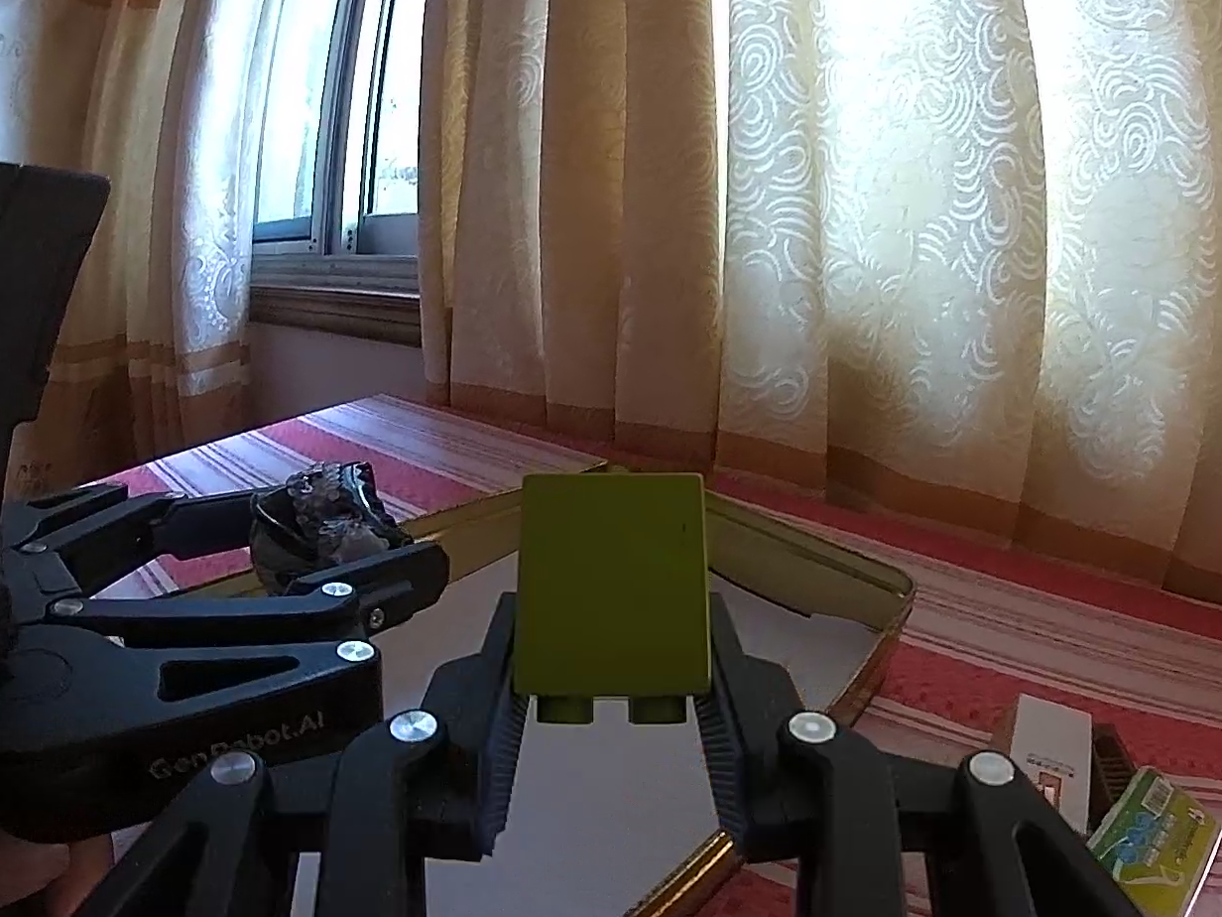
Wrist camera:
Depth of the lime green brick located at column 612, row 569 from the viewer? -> ~9.6 centimeters
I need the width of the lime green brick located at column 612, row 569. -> ~3.0 centimeters
